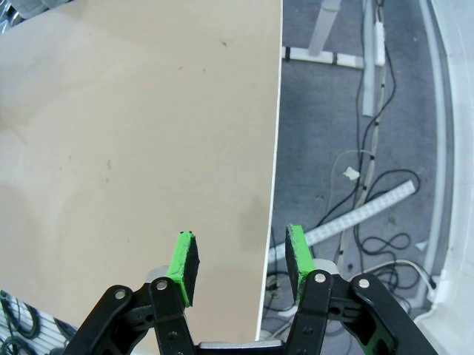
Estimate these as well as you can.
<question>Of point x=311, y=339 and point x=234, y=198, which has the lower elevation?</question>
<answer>point x=234, y=198</answer>
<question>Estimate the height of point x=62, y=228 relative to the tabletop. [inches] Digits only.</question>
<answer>0.0</answer>
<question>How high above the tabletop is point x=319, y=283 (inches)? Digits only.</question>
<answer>8.9</answer>
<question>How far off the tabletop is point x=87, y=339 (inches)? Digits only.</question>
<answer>10.2</answer>
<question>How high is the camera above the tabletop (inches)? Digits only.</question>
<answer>12.7</answer>
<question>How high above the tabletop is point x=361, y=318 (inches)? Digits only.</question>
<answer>9.0</answer>
